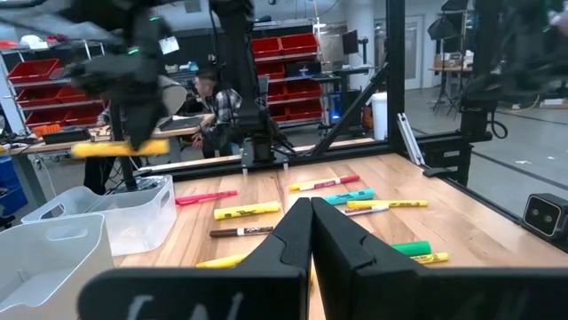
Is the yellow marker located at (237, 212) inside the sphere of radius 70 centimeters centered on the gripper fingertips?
yes

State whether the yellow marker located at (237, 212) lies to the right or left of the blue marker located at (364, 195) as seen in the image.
left

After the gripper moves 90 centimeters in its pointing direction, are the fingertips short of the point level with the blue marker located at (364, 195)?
no

